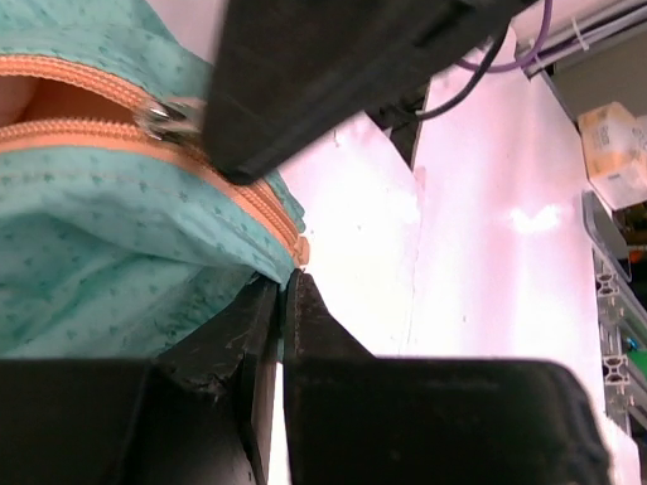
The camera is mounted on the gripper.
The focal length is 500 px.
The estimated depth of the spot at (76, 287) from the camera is 5 inches.
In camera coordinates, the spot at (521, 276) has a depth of 20 inches.
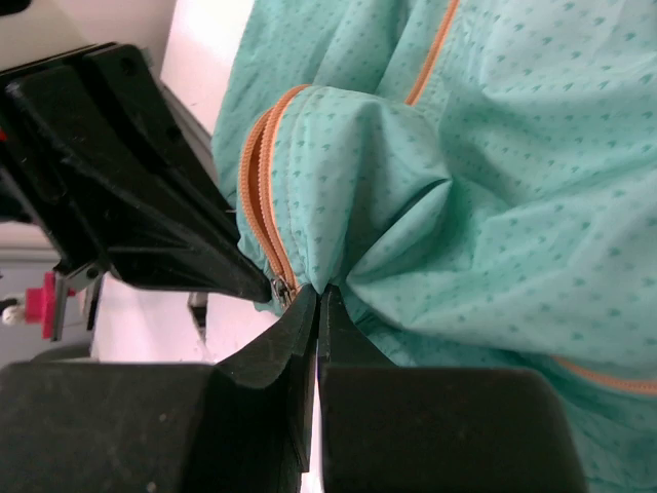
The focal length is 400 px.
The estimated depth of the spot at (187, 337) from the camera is 17 inches.
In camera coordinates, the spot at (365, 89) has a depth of 9 inches.
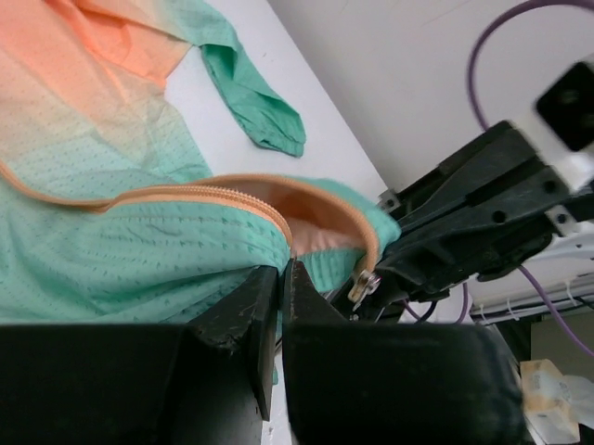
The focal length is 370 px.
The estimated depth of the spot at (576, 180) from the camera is 8 inches.
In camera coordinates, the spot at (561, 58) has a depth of 22 inches.
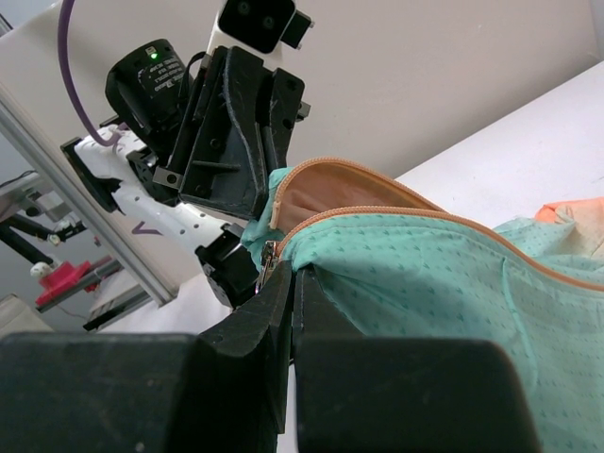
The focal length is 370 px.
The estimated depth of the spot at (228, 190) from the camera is 8 inches.
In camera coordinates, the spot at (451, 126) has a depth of 30 inches.
